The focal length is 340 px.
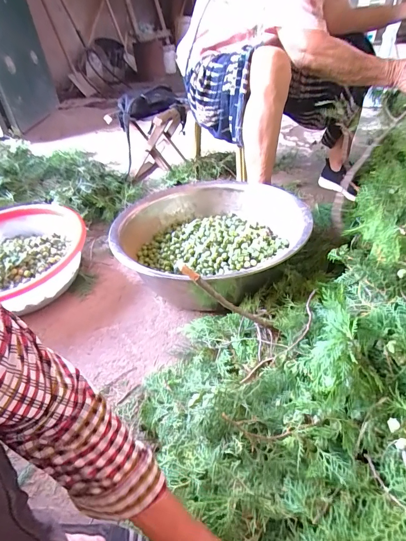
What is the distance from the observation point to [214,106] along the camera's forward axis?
36.87 inches

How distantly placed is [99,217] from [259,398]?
79.5cm

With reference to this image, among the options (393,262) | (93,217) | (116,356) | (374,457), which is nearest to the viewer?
(374,457)

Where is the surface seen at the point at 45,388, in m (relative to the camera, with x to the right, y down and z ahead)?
(-0.134, 0.100, 0.286)

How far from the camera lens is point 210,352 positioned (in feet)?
2.03

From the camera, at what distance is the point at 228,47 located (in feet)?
2.91

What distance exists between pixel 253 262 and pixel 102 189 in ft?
2.09

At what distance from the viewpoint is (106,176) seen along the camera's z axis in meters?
1.20

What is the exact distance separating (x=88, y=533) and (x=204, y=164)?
1120mm

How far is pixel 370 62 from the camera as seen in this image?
0.78m

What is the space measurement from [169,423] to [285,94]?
33.22 inches

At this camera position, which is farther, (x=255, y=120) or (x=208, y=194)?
(x=208, y=194)

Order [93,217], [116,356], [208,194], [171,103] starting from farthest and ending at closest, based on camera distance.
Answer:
1. [171,103]
2. [93,217]
3. [208,194]
4. [116,356]

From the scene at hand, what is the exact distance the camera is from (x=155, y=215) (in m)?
0.92

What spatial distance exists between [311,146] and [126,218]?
41.17 inches

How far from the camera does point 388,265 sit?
601 millimetres

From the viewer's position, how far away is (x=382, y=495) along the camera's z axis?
386 millimetres

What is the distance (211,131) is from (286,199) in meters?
0.36

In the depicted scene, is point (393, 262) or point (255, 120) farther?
point (255, 120)

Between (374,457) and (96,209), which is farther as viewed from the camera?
(96,209)

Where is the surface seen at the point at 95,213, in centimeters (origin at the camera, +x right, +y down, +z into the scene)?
(-34.7, -18.4, 108.8)

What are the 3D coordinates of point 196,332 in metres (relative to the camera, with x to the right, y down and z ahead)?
(-0.013, 0.119, 0.652)

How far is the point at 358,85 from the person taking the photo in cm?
88.4
